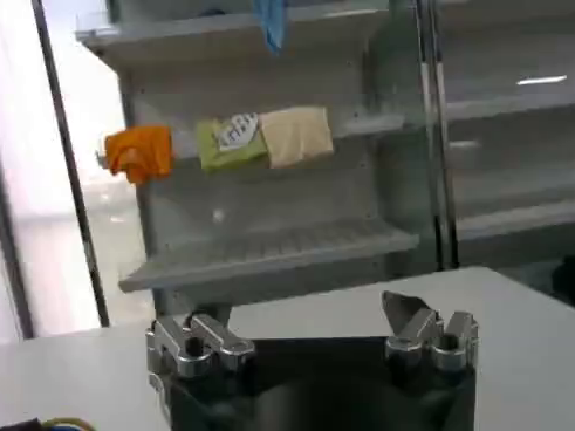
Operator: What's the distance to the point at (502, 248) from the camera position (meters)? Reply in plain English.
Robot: The range from the camera to the point at (502, 248) is 1.47 m.
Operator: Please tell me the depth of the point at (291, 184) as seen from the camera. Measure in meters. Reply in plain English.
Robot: From the look of it, the point at (291, 184) is 1.50 m from the camera.
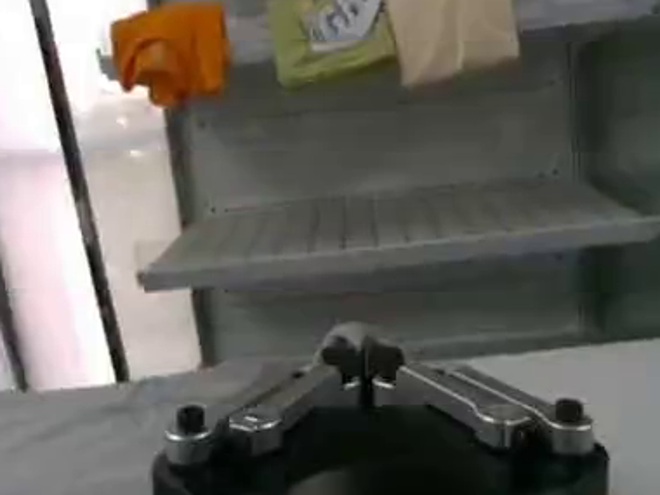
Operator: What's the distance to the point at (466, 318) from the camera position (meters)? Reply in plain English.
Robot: The range from the camera to the point at (466, 318) is 1.37 m.
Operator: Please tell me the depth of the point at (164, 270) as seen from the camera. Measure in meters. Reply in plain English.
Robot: From the look of it, the point at (164, 270) is 1.01 m from the camera.
